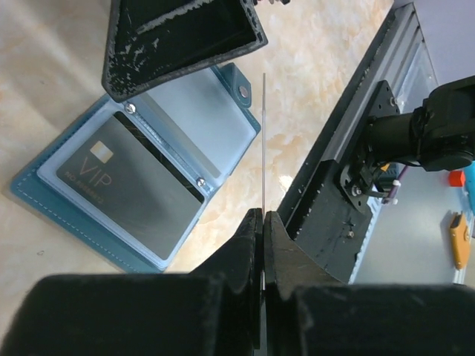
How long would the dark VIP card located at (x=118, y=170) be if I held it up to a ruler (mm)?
~84mm
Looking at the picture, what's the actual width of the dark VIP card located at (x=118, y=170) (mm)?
~52mm
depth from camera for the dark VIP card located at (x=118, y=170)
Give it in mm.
~192mm
